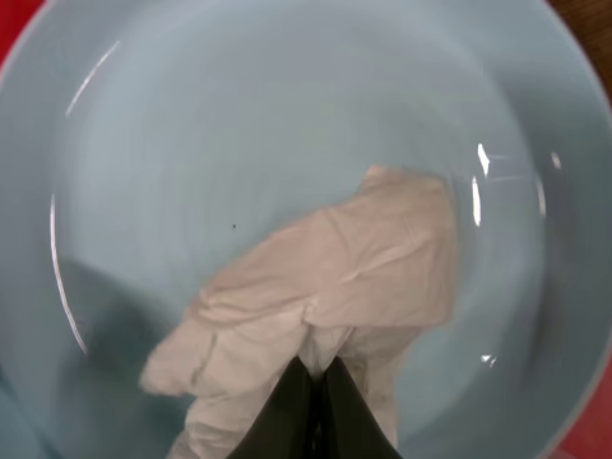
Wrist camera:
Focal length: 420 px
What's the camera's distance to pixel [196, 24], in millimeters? 128
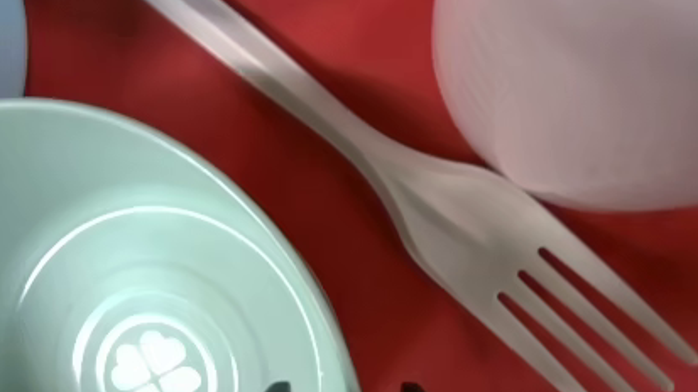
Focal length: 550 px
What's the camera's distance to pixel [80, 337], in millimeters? 120
